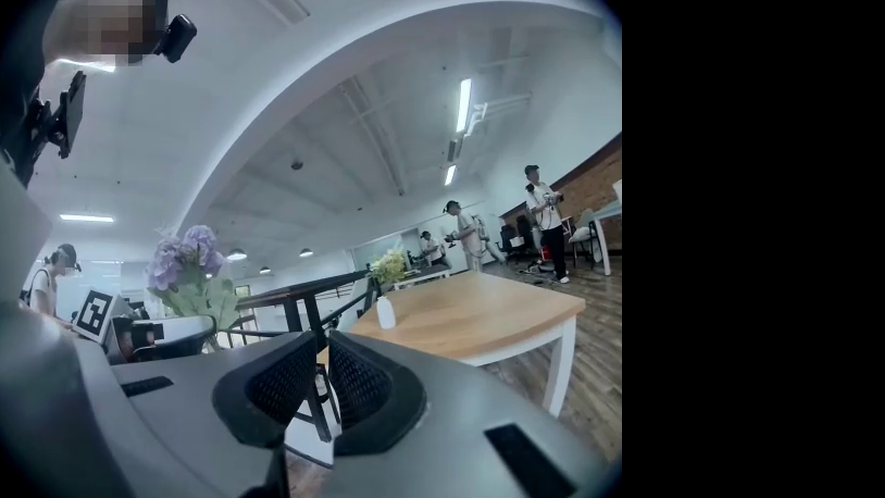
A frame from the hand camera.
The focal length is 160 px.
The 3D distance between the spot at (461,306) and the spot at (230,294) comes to 772 millimeters.
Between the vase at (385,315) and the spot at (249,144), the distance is 1423 millimeters.
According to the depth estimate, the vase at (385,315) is 570 millimeters from the camera.
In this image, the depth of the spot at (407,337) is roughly 444 millimeters.
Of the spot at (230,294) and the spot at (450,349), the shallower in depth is the spot at (230,294).
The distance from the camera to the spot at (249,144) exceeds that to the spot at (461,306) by 645 millimeters.
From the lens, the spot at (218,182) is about 1441 millimeters away.
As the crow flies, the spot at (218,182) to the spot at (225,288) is 1606 millimeters.
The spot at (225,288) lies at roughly 226 millimeters from the camera.
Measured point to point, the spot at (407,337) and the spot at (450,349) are 162 millimeters apart.
